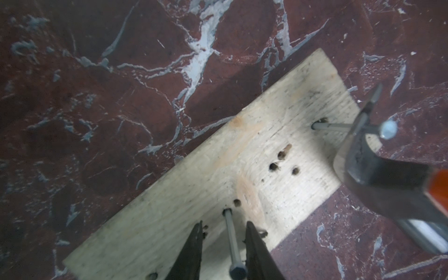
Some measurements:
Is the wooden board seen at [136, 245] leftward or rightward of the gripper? Left for the wooden board.
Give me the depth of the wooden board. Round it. Around 0.09 m.
